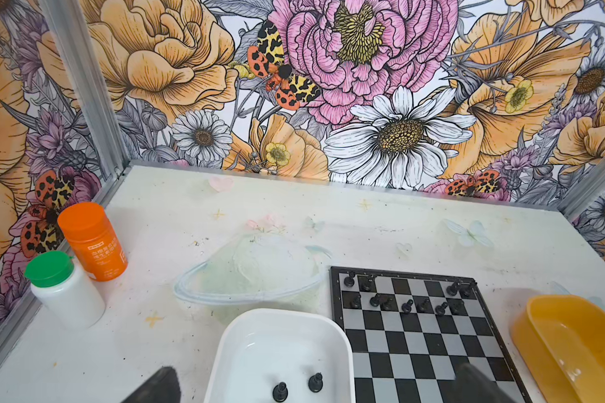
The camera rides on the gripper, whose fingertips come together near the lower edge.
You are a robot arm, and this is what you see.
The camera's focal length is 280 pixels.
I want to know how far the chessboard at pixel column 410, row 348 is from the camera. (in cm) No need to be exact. 43 centimetres
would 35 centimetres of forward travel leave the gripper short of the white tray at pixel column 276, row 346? no
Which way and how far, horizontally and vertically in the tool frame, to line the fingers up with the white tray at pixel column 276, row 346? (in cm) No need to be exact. left by 6 centimetres / down by 24 centimetres
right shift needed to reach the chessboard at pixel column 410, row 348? yes
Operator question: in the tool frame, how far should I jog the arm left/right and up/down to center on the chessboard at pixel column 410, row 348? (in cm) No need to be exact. right by 14 centimetres / down by 26 centimetres
